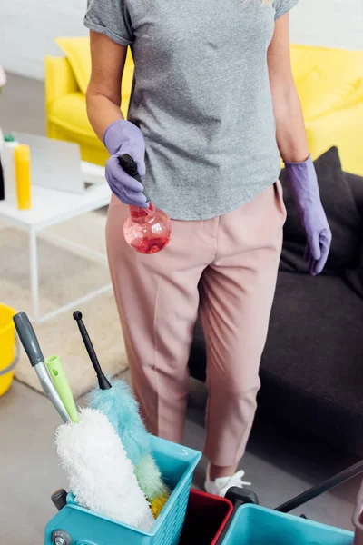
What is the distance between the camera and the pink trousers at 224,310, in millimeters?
2722mm
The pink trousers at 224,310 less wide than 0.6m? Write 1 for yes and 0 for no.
1
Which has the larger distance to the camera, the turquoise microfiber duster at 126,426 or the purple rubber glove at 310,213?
the purple rubber glove
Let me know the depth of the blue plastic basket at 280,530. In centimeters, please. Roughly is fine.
216cm
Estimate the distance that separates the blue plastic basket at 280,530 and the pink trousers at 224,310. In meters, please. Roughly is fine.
0.74m
